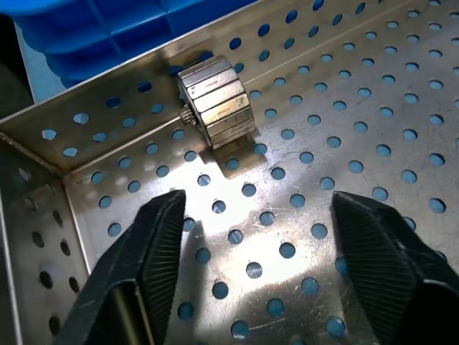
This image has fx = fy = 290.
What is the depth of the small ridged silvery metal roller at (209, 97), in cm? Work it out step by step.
Real size ≈ 3.5 cm
Edge pixels: (194, 66), (231, 140)
Size in the image = √((231 - 194)² + (140 - 66)²) = 83 px
Depth = focal length · real size / size in the image = 290 · 3.5 / 83 = 12.2 cm
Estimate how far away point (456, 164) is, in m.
0.116
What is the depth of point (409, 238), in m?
0.069
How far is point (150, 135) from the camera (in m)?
0.140
